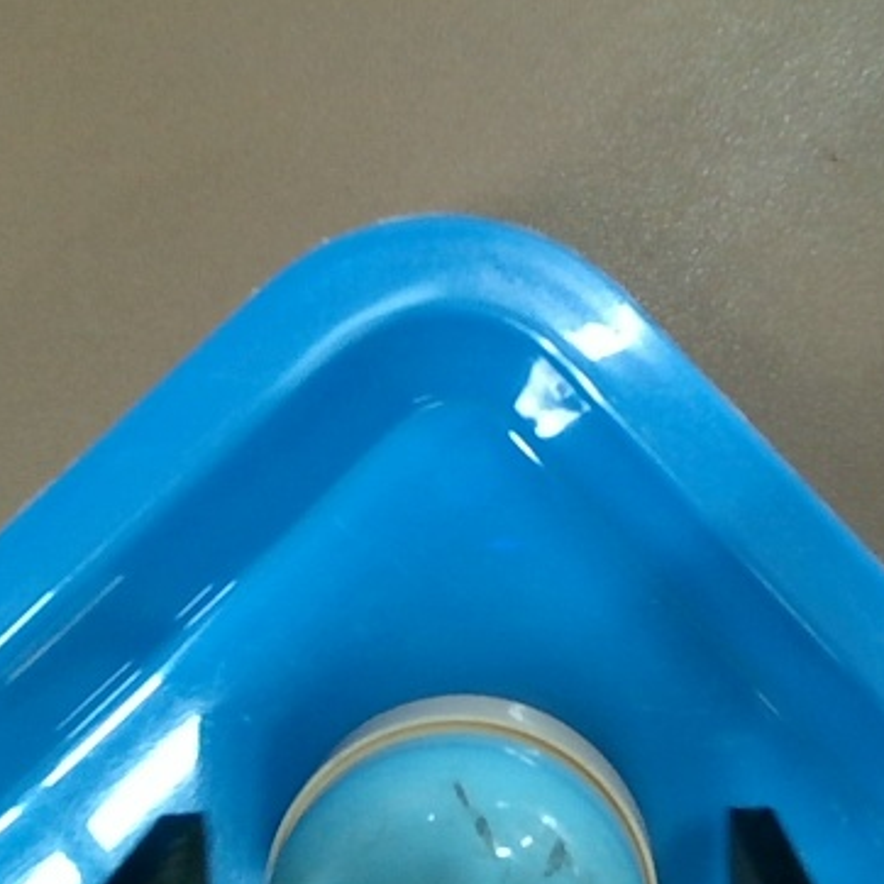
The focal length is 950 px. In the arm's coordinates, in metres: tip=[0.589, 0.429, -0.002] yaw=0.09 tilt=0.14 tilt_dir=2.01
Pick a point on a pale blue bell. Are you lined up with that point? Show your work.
Pale blue bell: at (462, 877)
Spot straight below the gripper: (468, 833)
Error right in the picture ~ 0.004 m
Error up in the picture ~ 0.008 m, after correcting for the viewing angle (in raw pixels, the point is below the landing spot)
Picture right, in the arm's axes = (cos(yaw), sin(yaw)) = (cos(0.09), sin(0.09)) = (0.996, 0.090)
Picture up, in the arm's axes = (-sin(yaw), cos(yaw)) = (-0.090, 0.996)
Move = error right * picture right + error up * picture up = 0.004 * (0.996, 0.090) + 0.008 * (-0.090, 0.996) = (0.003, 0.008) m
Target = tip + move = (0.589, 0.429) + (0.003, 0.008) = (0.592, 0.437) m
Length of the move = sqrt(0.003**2 + 0.008**2) = 0.009 m
Lined up (within 0.02 m)? 0.009 < 0.02, so yes
